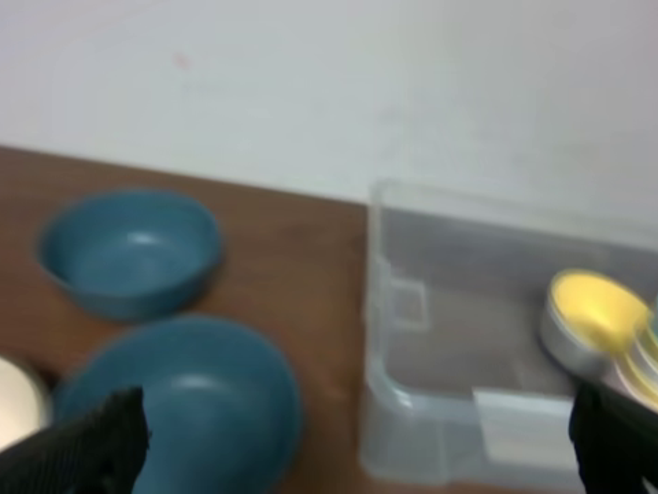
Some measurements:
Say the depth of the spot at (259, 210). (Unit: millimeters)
623 millimeters.

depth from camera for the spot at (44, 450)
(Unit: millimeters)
70 millimeters.

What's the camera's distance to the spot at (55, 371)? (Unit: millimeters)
400 millimeters.

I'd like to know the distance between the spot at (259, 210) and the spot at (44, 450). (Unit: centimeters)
56.2 centimeters.

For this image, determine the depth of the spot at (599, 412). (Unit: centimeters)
8.4 centimeters.

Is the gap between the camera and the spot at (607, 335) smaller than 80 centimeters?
Yes.

